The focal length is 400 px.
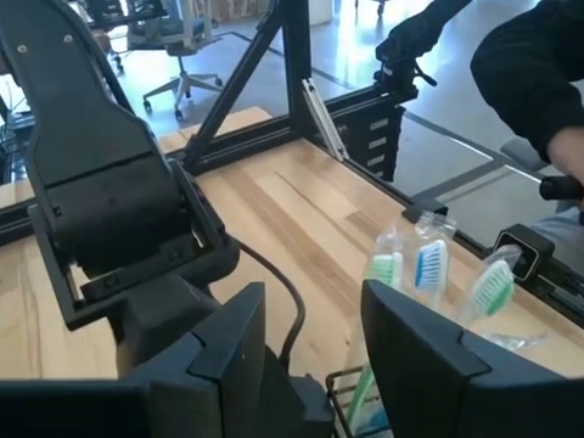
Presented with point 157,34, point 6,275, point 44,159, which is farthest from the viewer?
point 157,34

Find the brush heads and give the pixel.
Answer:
[424, 268]

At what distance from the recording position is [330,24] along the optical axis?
14.786ft

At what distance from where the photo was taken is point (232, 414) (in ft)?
0.208

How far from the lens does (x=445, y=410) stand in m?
0.065

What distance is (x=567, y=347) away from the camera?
37.1cm

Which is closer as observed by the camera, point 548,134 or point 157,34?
point 548,134

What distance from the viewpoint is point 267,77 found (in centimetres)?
335.0

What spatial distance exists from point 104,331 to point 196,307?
31.0cm

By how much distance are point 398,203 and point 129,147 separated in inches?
16.87

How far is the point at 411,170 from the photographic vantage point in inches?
86.78

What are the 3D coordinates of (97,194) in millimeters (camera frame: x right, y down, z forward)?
(-95, -12, 190)

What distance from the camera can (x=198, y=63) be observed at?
347.7 centimetres

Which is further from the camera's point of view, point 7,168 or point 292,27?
point 7,168

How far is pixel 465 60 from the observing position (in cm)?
351.9

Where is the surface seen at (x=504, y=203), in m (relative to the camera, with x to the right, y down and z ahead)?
(1.023, -0.073, 1.921)

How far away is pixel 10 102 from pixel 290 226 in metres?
2.892

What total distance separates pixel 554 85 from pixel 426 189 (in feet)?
5.173
